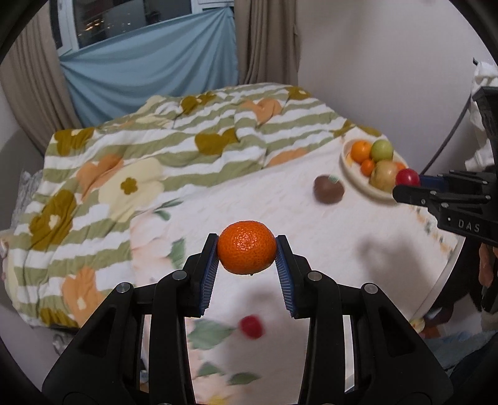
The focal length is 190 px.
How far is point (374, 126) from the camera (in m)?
0.864
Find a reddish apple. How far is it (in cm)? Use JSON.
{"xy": [407, 176], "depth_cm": 14.3}
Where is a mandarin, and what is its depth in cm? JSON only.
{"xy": [246, 246], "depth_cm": 9.8}
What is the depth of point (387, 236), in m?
0.286
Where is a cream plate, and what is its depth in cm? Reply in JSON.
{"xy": [369, 190], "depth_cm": 32.8}
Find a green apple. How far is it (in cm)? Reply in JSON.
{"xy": [382, 151], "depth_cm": 32.7}
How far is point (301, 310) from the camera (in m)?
0.060
